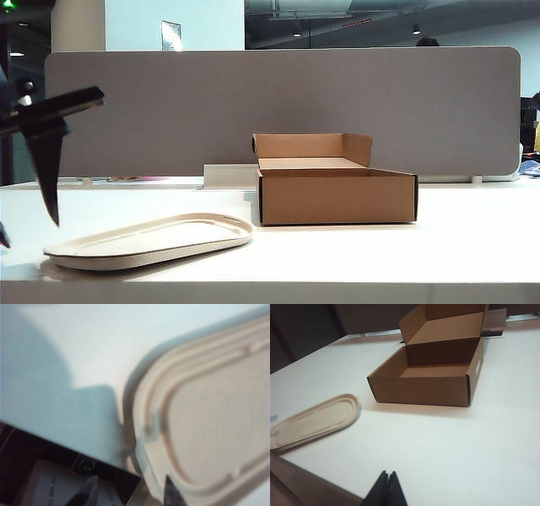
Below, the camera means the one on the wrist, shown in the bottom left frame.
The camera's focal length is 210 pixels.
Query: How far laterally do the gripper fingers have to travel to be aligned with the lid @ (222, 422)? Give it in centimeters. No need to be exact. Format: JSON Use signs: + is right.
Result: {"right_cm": 6}
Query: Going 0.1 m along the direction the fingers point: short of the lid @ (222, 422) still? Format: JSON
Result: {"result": false}
